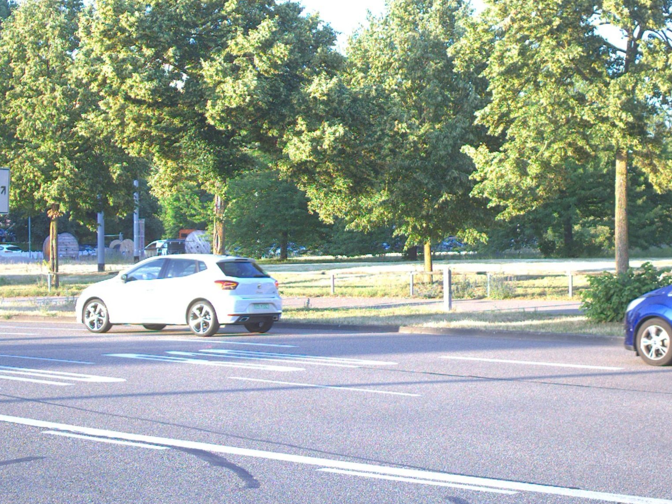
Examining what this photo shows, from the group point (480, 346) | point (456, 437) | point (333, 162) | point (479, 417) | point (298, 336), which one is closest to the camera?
point (456, 437)

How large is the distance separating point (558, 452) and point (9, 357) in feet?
37.0

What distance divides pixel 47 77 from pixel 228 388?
2917 centimetres

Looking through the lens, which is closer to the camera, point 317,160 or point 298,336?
point 298,336

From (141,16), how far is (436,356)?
12.9 metres

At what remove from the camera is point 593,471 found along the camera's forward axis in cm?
1038

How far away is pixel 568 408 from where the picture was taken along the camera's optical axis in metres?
14.4

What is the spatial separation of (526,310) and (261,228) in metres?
47.8

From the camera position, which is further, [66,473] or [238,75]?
[238,75]

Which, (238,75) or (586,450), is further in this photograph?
(238,75)

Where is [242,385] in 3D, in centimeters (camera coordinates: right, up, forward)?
(-103, -146, 1653)

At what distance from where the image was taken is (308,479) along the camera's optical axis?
989cm

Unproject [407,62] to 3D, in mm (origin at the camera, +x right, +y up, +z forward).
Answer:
(1836, 4859, 38871)

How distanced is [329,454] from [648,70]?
53.9 feet

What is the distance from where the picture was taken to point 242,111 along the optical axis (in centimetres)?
3182

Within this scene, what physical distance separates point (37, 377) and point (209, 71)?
52.9 feet

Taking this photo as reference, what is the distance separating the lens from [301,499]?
905cm

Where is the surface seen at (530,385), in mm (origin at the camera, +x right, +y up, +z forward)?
(2208, -1502, 17111)

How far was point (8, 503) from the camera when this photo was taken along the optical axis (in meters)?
8.79

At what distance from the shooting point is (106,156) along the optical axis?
46.7 metres

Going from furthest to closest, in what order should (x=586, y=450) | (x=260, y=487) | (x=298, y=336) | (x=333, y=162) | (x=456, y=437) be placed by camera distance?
(x=333, y=162), (x=298, y=336), (x=456, y=437), (x=586, y=450), (x=260, y=487)

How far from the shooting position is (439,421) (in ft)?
43.4

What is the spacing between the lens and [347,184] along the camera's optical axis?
1348 inches
